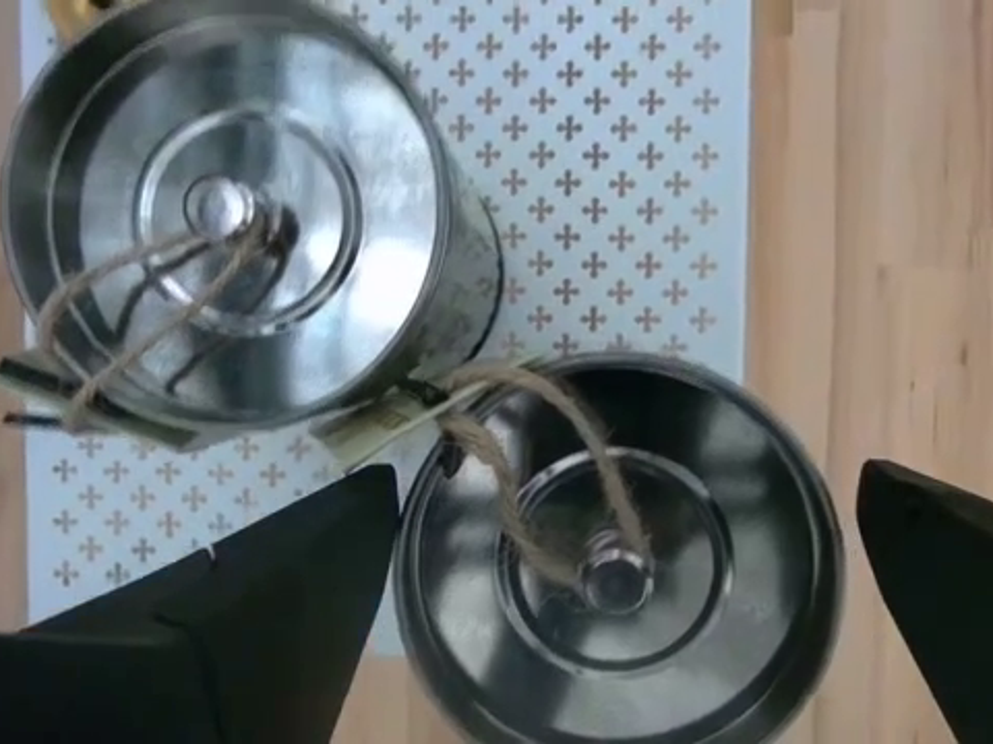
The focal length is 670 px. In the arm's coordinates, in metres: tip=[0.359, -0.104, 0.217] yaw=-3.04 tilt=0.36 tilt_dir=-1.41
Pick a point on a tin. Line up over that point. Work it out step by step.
Tin: pixel (609, 546)
Where the gripper would land: (634, 491)
Gap right in the image: about -0.004 m
Gap up in the image: about -0.009 m
Image right, in the arm's axes = (cos(yaw), sin(yaw)) = (cos(-3.04), sin(-3.04)) = (-0.995, -0.101)
Image up, in the arm's axes = (-sin(yaw), cos(yaw)) = (0.101, -0.995)
Move = gap right * image right + gap up * image up = -0.004 * (-0.995, -0.101) + (-0.009) * (0.101, -0.995) = (0.003, 0.009) m
Goal = tip + move = (0.359, -0.104) + (0.003, 0.009) = (0.362, -0.095) m
Distance to move = sqrt(0.003^2 + 0.009^2) = 0.009 m
Already lined up (within 0.02 m)? 0.009 < 0.02, so yes
